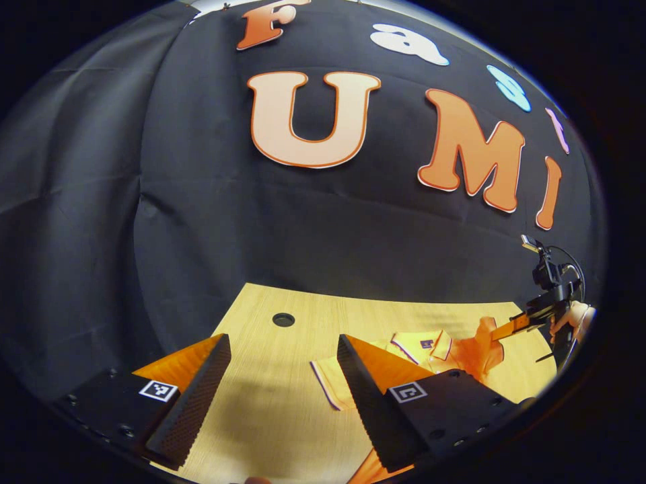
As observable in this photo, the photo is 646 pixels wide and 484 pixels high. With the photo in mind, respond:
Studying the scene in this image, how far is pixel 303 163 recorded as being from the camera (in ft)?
1.531

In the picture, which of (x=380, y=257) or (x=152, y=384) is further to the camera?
(x=380, y=257)

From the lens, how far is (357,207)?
51.0 cm

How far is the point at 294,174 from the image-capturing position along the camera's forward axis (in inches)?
18.94

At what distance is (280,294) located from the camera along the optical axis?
0.591 m

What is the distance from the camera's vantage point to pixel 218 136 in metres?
0.423

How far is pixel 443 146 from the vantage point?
1.370 feet

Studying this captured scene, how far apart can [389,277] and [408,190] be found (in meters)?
0.281

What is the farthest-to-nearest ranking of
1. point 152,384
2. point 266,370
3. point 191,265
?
point 191,265 → point 266,370 → point 152,384

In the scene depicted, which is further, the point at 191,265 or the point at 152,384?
the point at 191,265

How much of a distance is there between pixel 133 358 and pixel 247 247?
57.0cm

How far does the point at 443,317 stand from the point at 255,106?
0.857 m

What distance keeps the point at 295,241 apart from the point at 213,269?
24.6 cm

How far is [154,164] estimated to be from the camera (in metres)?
0.383

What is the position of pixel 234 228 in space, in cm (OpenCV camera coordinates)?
(-22.9, -4.0, 52.5)

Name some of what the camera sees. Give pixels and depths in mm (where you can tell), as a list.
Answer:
- orange shirt (433, 349): 436 mm
- table (284, 417)

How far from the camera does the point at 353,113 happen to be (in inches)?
15.95

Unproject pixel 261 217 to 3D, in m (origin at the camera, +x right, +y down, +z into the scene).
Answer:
(-0.155, -0.072, 0.529)
